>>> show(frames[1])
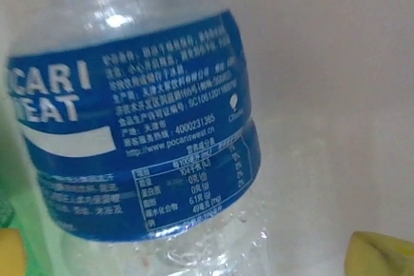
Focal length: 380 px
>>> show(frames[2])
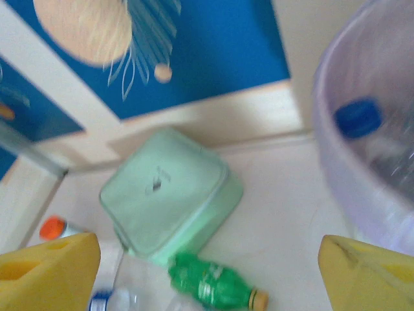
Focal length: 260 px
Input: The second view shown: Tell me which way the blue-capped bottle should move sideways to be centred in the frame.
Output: Left
